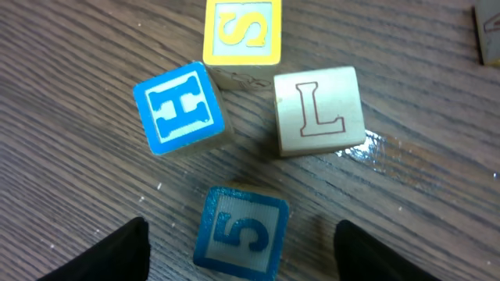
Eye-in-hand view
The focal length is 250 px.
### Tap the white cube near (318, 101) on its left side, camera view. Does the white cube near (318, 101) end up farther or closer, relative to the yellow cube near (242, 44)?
farther

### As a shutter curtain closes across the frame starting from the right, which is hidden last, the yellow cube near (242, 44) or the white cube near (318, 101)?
the yellow cube

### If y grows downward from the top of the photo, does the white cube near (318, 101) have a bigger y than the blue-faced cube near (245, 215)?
no

